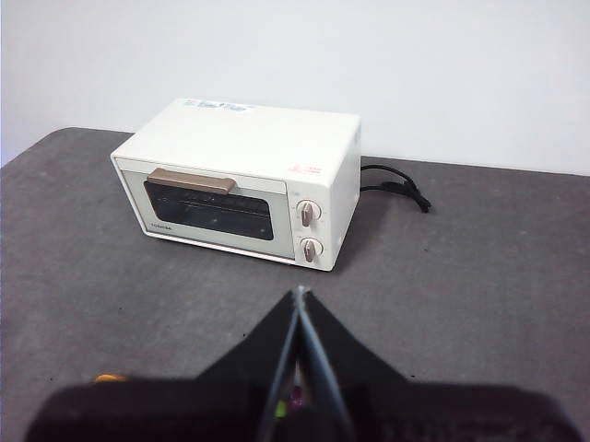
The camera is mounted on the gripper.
Could you tell me how far apart the oven located at (x=241, y=180) and pixel (x=407, y=177) really are? Roughly is fine. Reply in plain English. Answer: Around 40 cm, point to point.
Estimate, in the real 3D scene, the distance from pixel (x=328, y=58) to pixel (x=133, y=318). Roughly is fine. Reply in plain English. Answer: 62 cm
In the actual world, pixel (x=475, y=226) is how far from pixel (x=184, y=63)? Roughly is fine. Reply in plain English. Answer: Best guess: 71 cm.
Quick one: the oven located at (x=241, y=180) or pixel (x=328, y=58), which is farther out from the camera? Reply in plain English. Answer: It's pixel (x=328, y=58).
Which is farther out, pixel (x=184, y=63) or pixel (x=407, y=347)? Reply in plain English. Answer: pixel (x=184, y=63)
In this picture, how far from the camera is pixel (x=407, y=177)? Roughly is fine. Reply in plain English. Answer: Approximately 86 cm.
